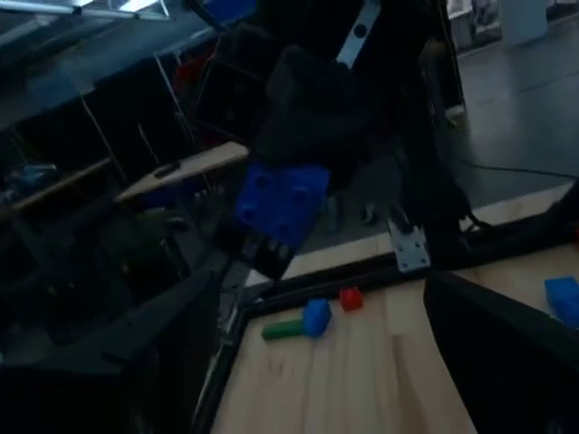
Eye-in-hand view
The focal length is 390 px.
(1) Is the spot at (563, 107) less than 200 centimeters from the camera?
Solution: nope
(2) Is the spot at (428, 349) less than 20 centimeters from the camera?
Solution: nope
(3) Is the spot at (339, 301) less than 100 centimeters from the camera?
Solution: yep
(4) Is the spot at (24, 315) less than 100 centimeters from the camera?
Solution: nope
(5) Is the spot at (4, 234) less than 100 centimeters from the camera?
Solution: nope
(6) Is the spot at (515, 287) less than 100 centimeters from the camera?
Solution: yep
